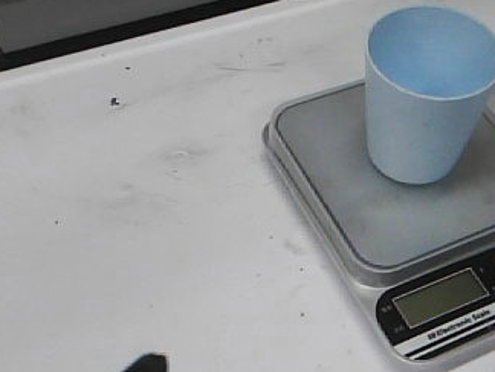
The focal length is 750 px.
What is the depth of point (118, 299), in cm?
43.6
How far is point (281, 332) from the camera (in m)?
0.431
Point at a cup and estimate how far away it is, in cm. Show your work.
Location: (434, 60)
Edge pixels: (434, 6), (434, 181)
Size in the image = 181 - 6 = 175 px
True size: about 9.9 cm
Depth = focal length * true size / size in the image = 750 * 9.9 / 175 = 42.4 cm
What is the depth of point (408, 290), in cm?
42.8
